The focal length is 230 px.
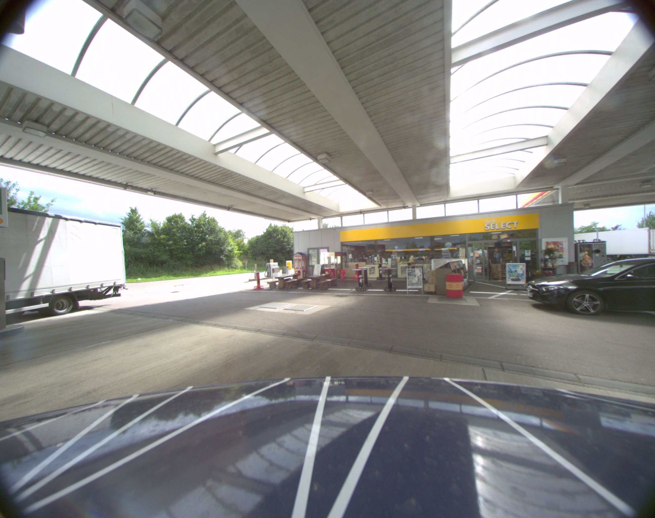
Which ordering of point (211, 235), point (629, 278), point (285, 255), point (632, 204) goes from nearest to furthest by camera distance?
point (629, 278)
point (632, 204)
point (211, 235)
point (285, 255)

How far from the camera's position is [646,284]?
5415 mm

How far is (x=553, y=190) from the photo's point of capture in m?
12.0

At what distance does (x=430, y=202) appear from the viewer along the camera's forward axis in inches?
567

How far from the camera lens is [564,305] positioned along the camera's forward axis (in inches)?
251

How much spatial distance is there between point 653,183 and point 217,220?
4010cm

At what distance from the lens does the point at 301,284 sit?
15.3m

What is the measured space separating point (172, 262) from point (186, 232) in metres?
4.36

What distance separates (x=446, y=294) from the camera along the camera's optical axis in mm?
9271

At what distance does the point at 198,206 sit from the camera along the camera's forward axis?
12847 millimetres

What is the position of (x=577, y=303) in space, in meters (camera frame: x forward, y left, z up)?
(6.18, -6.69, -1.12)

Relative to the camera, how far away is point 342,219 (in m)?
17.7

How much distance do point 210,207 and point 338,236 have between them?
876 cm

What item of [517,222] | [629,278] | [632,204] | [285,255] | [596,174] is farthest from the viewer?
[285,255]

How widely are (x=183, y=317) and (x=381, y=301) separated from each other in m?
7.25

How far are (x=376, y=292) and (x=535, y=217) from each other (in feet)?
30.2

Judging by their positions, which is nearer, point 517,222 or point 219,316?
point 219,316

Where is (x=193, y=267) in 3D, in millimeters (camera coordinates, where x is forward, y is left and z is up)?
(30804, 18144, -803)

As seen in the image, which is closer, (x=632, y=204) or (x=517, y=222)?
(x=517, y=222)

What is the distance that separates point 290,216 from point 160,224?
66.1ft

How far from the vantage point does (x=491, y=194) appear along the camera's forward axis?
42.5 feet

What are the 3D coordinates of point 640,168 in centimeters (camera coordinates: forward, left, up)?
(930, -1260, 377)
